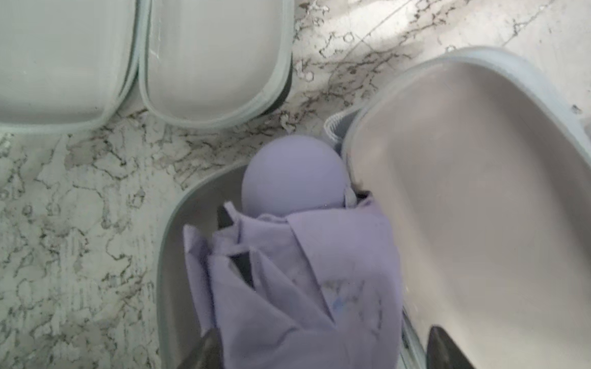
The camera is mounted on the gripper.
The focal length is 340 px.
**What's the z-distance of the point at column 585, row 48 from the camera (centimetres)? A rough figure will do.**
Approximately 15 cm.

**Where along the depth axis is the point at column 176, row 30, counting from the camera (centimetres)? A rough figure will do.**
About 17 cm.

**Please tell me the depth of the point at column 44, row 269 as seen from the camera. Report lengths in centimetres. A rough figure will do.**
I'd estimate 17 cm.

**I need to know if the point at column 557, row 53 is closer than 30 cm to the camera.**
yes

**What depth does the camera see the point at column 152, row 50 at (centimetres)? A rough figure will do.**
Its depth is about 17 cm.

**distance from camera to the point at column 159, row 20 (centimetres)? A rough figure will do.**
Around 18 cm.

